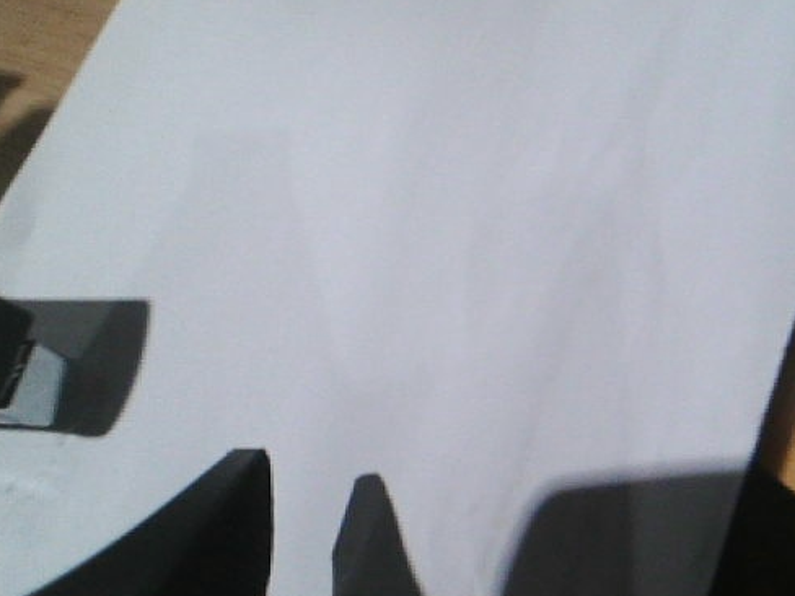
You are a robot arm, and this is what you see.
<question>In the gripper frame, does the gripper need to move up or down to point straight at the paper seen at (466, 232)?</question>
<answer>up</answer>
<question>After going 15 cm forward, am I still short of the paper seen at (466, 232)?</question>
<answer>nope</answer>
